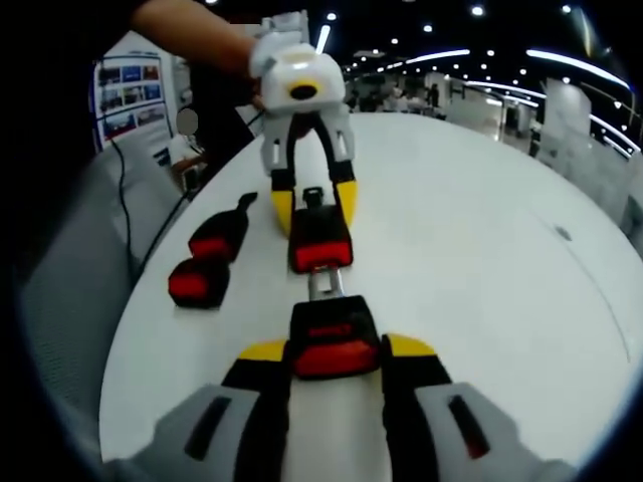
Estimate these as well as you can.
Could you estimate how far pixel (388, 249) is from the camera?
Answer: About 190 mm.
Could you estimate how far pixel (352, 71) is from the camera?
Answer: About 4268 mm.
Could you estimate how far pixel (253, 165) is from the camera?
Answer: About 447 mm.
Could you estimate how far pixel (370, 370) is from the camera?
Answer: About 100 mm.
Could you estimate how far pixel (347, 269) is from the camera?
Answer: About 176 mm.
